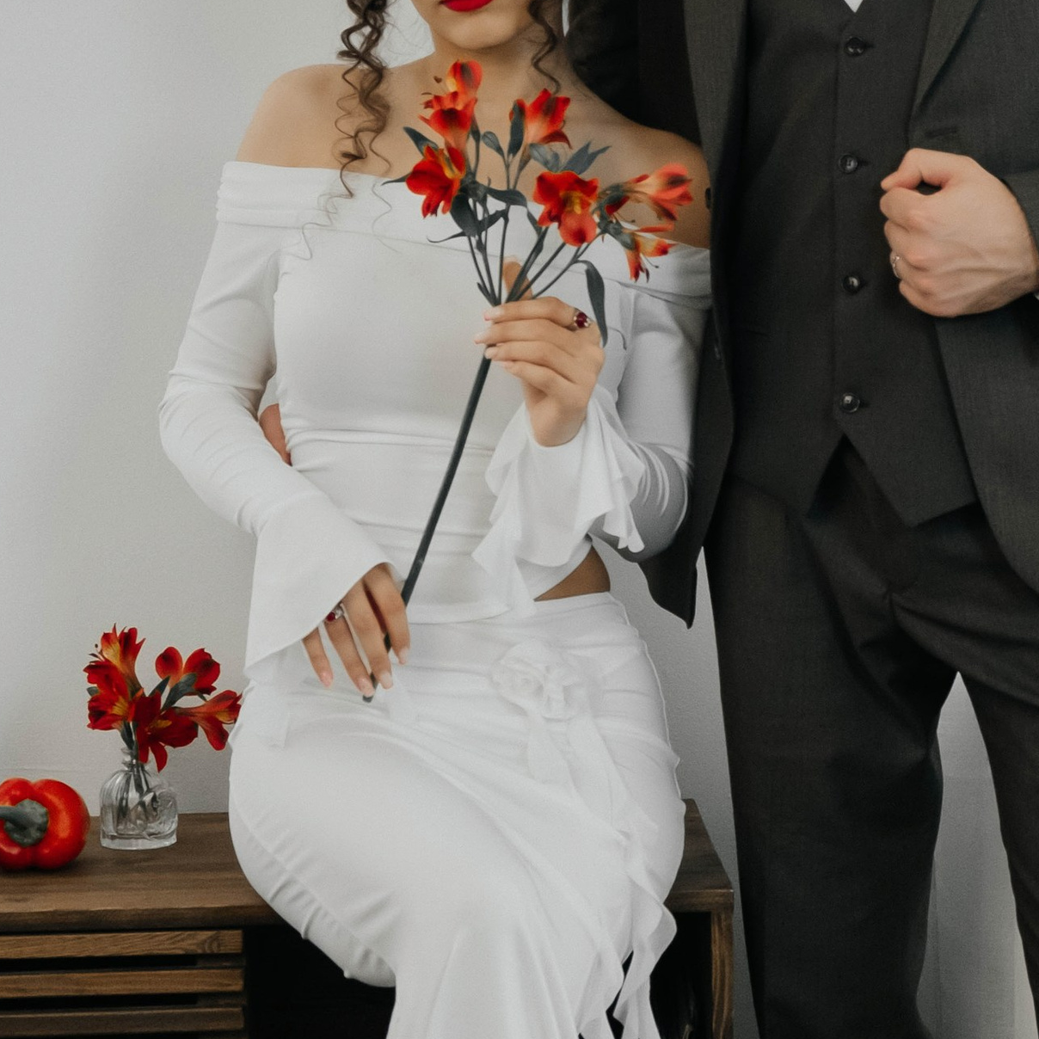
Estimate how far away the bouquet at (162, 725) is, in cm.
363.7
